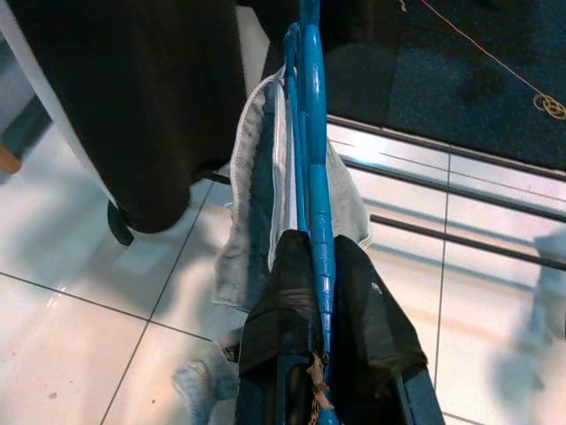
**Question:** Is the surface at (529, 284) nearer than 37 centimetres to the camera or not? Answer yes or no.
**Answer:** No

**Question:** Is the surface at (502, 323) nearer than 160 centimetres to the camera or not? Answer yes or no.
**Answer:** Yes

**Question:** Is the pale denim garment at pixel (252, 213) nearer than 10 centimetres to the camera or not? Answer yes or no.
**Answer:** No

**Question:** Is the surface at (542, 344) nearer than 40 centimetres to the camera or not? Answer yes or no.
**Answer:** No

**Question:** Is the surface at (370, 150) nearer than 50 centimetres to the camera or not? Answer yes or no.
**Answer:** No

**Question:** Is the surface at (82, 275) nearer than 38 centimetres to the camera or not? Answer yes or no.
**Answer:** No

